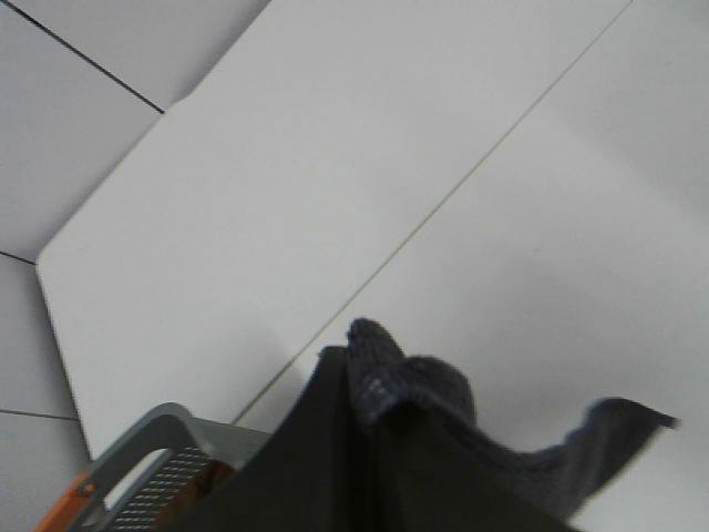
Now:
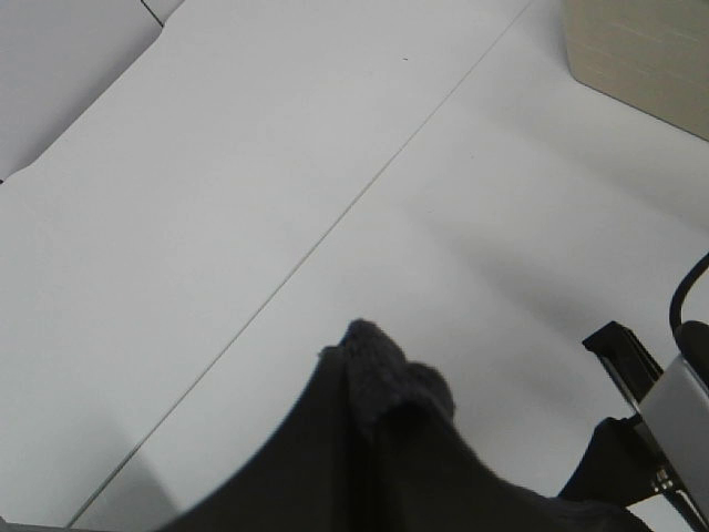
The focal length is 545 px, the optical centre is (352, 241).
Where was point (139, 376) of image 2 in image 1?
[293, 294]
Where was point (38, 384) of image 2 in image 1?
[203, 296]
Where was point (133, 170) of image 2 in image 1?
[282, 97]
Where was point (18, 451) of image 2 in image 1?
[187, 354]
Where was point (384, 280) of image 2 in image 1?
[549, 210]
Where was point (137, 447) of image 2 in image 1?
[294, 358]
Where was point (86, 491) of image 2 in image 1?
[249, 394]
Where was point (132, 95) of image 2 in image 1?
[279, 23]
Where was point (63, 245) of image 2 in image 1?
[220, 170]
